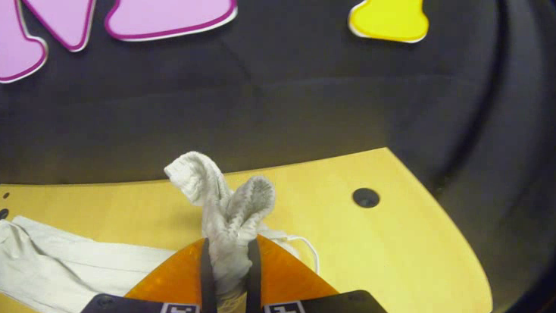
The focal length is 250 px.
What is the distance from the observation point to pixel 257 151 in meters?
0.619

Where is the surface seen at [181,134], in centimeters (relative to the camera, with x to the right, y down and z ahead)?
(-21.1, -5.3, 50.0)

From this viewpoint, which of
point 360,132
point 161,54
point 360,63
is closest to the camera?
point 161,54

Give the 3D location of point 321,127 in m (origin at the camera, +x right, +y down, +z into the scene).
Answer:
(0.112, -0.080, 0.602)

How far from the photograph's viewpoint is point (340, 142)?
680 mm

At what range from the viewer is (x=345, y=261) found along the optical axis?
1.723 ft

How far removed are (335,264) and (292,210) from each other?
0.695 ft

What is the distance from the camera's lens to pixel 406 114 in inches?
25.92

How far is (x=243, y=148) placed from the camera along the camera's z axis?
0.596m

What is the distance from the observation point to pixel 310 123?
0.580 meters

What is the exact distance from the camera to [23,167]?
1.381 feet

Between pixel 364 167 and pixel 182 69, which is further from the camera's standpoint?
pixel 364 167

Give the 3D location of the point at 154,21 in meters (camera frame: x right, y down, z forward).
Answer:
(-0.175, -0.229, 0.274)

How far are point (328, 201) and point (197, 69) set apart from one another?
523mm

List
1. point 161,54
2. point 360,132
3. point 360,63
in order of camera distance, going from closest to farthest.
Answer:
point 161,54
point 360,63
point 360,132

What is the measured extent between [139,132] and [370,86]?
547 millimetres

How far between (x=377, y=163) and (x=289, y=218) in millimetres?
398

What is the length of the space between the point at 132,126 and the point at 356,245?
62.3 cm

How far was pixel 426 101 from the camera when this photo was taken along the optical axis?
0.628 m

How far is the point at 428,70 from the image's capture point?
20.52 inches

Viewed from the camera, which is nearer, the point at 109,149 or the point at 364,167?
the point at 109,149

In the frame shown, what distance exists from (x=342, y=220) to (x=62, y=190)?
93.6 cm

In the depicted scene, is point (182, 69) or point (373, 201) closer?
point (182, 69)
